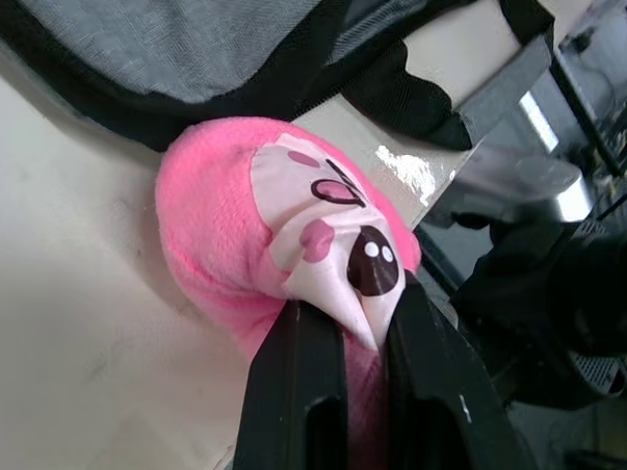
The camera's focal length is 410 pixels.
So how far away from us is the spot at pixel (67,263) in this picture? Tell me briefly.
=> 4.3 inches or so.
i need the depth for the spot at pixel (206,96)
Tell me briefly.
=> Maybe 5.0 inches.
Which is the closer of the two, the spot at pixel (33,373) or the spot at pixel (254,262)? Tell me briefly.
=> Going with the spot at pixel (254,262).
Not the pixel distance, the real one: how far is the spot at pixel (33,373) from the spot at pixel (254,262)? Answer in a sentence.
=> It comes to 2.8 inches.
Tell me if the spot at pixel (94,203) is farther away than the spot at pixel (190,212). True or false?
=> true
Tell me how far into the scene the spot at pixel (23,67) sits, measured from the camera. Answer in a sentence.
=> I'd say 4.4 inches.
